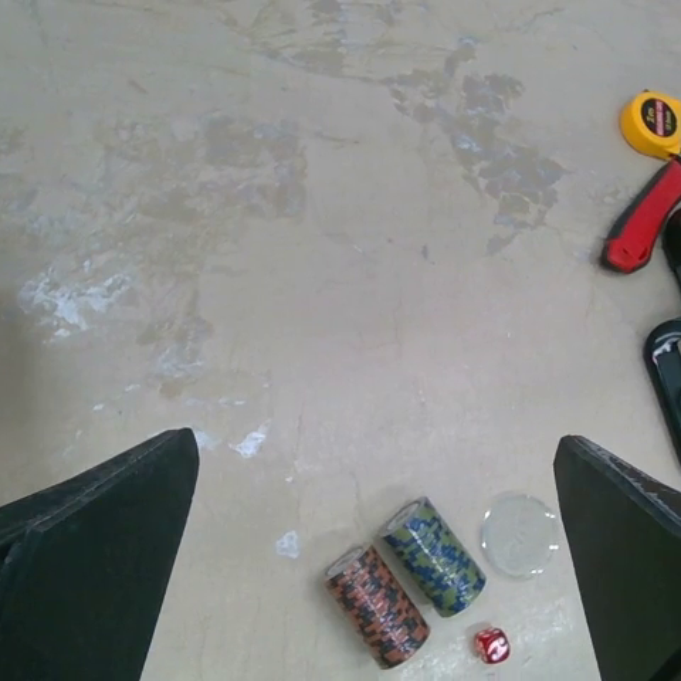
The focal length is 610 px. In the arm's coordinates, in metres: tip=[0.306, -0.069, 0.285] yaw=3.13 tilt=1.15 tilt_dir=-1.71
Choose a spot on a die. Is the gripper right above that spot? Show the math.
Die: pixel (491, 639)
Going straight down, the gripper lands at: (271, 494)
Gap right in the picture ~ 0.151 m
Gap up in the picture ~ -0.091 m
Picture right, in the arm's axes = (cos(yaw), sin(yaw)) = (cos(3.13), sin(3.13)) = (-1.000, 0.012)
Picture up, in the arm's axes = (-sin(yaw), cos(yaw)) = (-0.012, -1.000)
Move = gap right * picture right + gap up * picture up = 0.151 * (-1.000, 0.012) + (-0.091) * (-0.012, -1.000) = (-0.150, 0.093) m
New position = tip + move = (0.306, -0.069) + (-0.150, 0.093) = (0.156, 0.024) m
Length of the move = sqrt((-0.150)**2 + 0.093**2) = 0.176 m
Lined up (within 0.02 m)? 0.176 >= 0.02, so no
